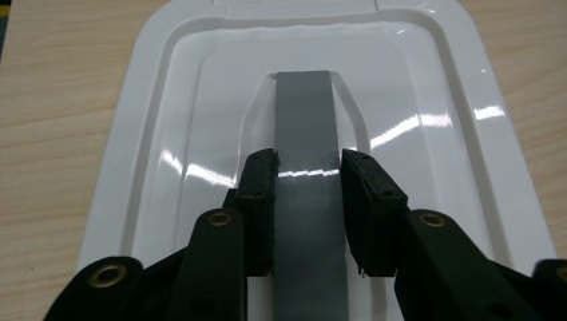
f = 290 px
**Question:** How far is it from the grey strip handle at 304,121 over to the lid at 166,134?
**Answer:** 7.0 centimetres

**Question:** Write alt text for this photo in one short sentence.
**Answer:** Black gripper fingers on either side of a grey strip on a shiny white plastic lid, on a wood-grain surface.

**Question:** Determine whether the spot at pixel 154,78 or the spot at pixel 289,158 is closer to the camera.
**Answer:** the spot at pixel 289,158

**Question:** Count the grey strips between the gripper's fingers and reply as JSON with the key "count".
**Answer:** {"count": 1}

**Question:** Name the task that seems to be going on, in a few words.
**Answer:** Gripping the handle of a lidded container

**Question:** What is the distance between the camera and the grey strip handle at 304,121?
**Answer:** 11.6 centimetres

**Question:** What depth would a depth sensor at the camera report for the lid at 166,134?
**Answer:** 14.1 centimetres

